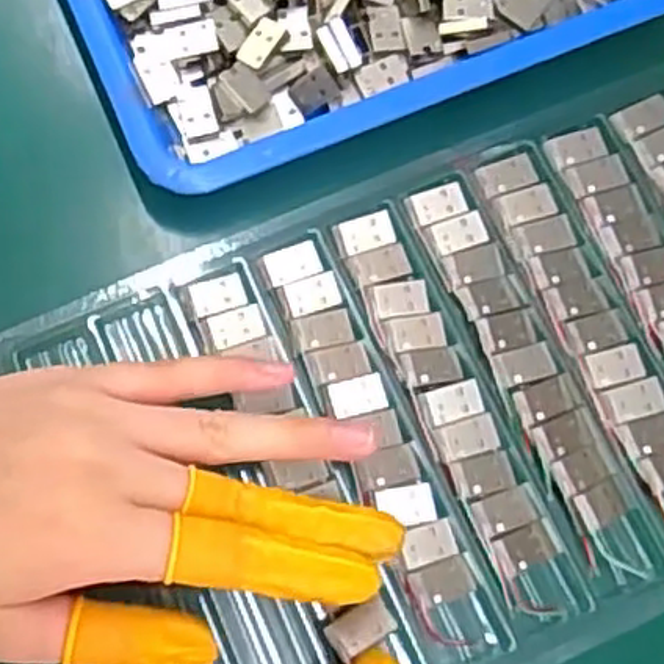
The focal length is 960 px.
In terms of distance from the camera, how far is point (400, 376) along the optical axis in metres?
0.326

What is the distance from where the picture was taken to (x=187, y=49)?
332 millimetres

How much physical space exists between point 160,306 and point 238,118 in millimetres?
72

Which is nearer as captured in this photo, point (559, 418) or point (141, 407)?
point (141, 407)

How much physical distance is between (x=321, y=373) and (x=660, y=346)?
0.374 feet

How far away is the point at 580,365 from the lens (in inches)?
13.15

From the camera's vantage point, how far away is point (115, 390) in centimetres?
28.7

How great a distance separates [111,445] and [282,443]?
5.0 centimetres

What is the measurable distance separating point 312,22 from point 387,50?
0.094 feet

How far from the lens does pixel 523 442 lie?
327 mm

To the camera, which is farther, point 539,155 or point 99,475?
point 539,155

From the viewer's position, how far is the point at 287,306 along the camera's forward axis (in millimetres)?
326

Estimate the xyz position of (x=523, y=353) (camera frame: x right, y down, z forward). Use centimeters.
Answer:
(6.3, 0.6, 33.1)

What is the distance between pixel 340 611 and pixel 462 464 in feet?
0.200

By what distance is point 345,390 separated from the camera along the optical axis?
322 millimetres

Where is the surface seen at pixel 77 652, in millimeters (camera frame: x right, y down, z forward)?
(-71, 88, 267)

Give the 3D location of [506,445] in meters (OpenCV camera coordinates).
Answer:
(0.056, 0.036, 0.326)

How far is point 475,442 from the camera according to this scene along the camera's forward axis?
32.3 centimetres

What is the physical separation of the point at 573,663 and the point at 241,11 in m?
0.246

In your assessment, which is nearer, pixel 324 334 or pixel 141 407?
pixel 141 407

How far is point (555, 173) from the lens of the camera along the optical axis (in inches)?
13.70
